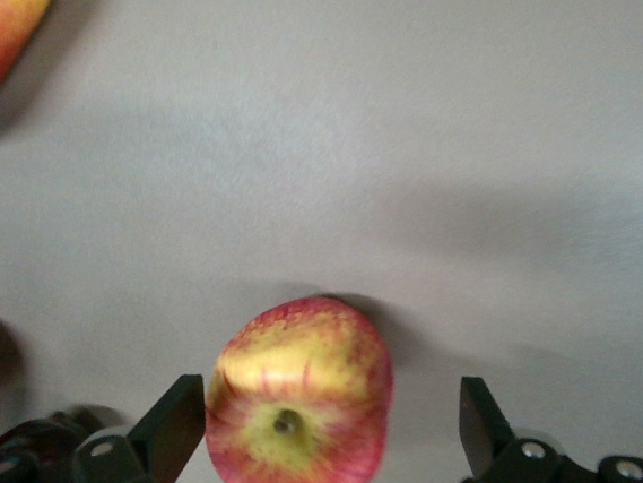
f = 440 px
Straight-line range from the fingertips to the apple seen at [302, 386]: 3 cm.
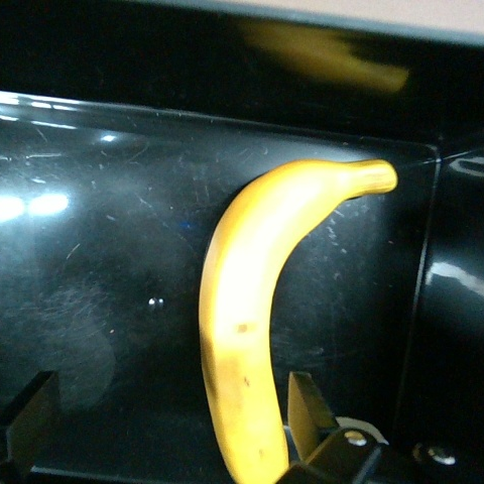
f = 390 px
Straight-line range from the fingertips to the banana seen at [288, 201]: 10 cm.
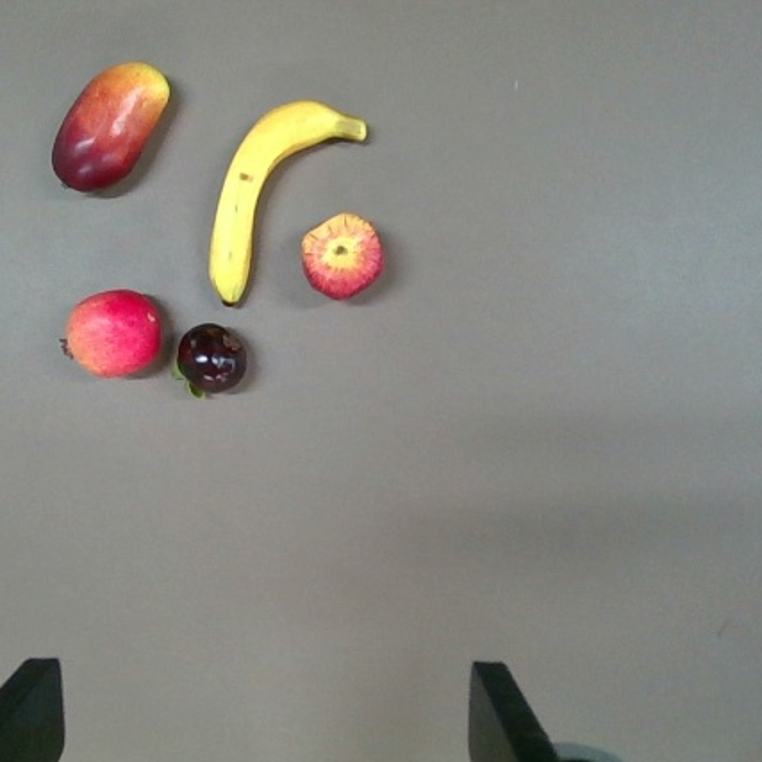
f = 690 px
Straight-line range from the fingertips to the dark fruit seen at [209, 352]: 45 cm.
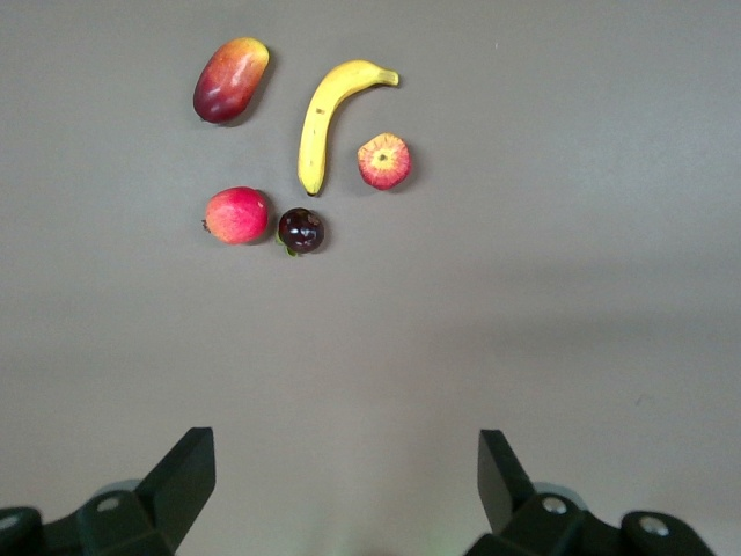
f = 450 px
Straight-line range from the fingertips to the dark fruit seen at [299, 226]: 45 cm.
